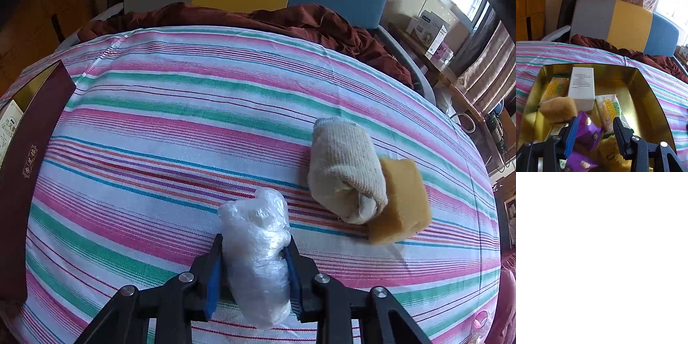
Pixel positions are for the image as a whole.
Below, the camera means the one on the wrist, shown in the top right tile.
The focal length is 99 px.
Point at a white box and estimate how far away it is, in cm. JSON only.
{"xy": [582, 85], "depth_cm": 19.9}
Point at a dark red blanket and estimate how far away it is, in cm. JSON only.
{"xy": [644, 56], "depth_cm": 43.1}
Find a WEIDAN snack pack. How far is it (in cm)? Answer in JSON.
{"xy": [610, 107], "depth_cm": 20.5}
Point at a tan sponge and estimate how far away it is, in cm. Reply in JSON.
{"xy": [559, 111], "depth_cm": 14.0}
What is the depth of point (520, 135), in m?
0.114
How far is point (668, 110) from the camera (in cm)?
25.9
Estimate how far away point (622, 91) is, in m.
0.279
